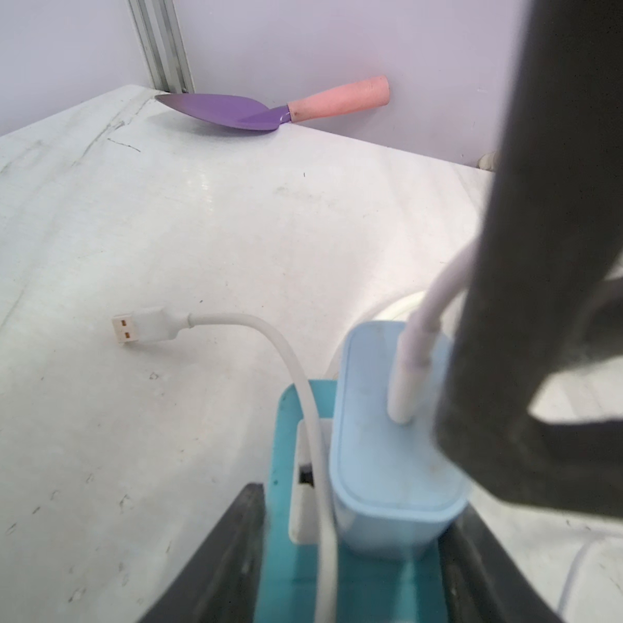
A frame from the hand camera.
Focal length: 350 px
The approach depth from the fingertips to the purple trowel is about 0.295m.
In the gripper's own frame, the purple trowel's up/down displacement from the approach line is 0.093m up.
In this image, the purple trowel sits on the gripper's left.
